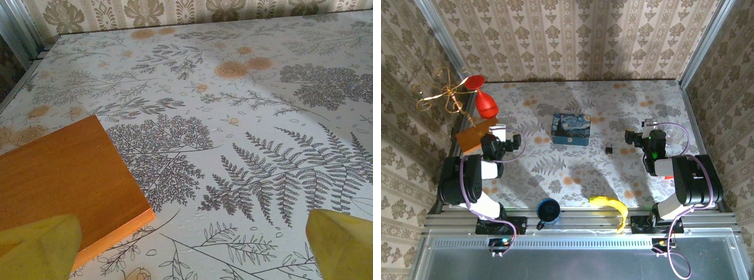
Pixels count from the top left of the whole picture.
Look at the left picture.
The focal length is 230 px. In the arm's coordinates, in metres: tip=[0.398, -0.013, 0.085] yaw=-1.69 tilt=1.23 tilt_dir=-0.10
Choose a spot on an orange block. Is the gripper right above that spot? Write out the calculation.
Orange block: at (64, 175)
Going straight down, the gripper lands at: (199, 270)
Error right in the image: about -0.103 m
Error up in the image: about 0.064 m
Image right, in the arm's axes = (cos(yaw), sin(yaw)) = (cos(-1.69), sin(-1.69)) = (-0.119, -0.993)
Image up, in the arm's axes = (-sin(yaw), cos(yaw)) = (0.993, -0.119)
Move = error right * image right + error up * image up = -0.103 * (-0.119, -0.993) + 0.064 * (0.993, -0.119) = (0.076, 0.095) m
Target = tip + move = (0.398, -0.013) + (0.076, 0.095) = (0.474, 0.082) m
Length of the move = sqrt(0.076^2 + 0.095^2) = 0.122 m
Lined up (within 0.02 m)? 0.122 >= 0.02, so no
